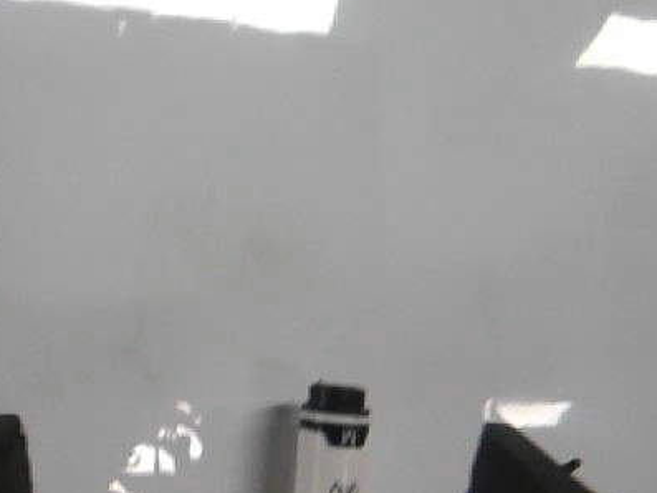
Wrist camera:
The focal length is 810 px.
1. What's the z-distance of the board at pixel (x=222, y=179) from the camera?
Roughly 7.5 in
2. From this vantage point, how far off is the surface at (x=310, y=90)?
Roughly 8.0 in
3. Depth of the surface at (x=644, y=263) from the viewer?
Roughly 10.2 in
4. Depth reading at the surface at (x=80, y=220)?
Roughly 6.9 in
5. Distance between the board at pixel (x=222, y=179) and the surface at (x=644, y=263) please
Roughly 5.5 in
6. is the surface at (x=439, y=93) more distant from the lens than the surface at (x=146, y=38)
Yes
